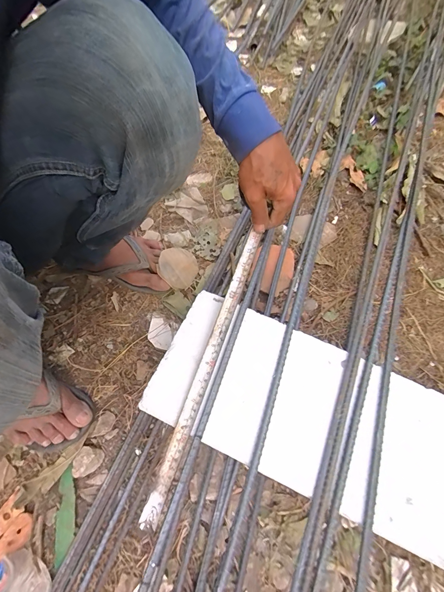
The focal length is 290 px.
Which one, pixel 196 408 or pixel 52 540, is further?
pixel 52 540

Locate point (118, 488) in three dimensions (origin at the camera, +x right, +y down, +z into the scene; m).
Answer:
(-0.160, 0.298, 0.445)

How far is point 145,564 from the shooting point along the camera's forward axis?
1.342ft

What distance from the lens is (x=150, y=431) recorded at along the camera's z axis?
47.7 centimetres

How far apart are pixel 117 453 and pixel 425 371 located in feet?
1.78

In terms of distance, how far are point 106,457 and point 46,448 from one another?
0.09 meters

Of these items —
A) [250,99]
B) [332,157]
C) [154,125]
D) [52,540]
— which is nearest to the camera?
[154,125]

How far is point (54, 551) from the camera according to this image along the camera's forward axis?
1.345ft

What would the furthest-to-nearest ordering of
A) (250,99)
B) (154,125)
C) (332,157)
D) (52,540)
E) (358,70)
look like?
(358,70)
(332,157)
(52,540)
(250,99)
(154,125)

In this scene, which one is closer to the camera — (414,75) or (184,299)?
(184,299)

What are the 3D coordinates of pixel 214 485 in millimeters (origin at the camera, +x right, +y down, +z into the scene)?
(-12, 295, 447)

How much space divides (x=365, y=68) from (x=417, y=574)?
110.1cm

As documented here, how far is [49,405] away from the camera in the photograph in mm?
453

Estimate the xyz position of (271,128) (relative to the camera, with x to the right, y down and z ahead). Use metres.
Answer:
(0.063, -0.213, 0.366)

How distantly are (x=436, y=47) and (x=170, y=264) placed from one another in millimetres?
860

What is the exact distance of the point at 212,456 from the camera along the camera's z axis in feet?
1.49

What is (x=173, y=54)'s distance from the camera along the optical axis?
0.719 ft

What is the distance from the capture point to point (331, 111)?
0.79 metres

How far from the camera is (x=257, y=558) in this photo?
1.339ft

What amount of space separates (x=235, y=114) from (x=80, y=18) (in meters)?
0.21

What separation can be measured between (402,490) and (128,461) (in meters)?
0.39

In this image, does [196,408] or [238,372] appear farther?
[238,372]

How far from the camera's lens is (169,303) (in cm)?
57.8
